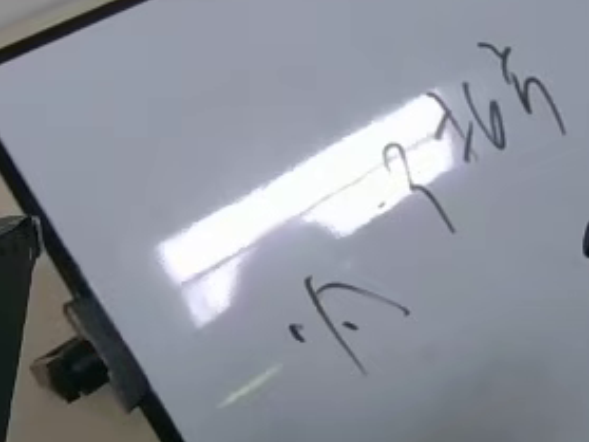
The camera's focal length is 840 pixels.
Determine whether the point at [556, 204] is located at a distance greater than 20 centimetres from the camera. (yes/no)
Yes

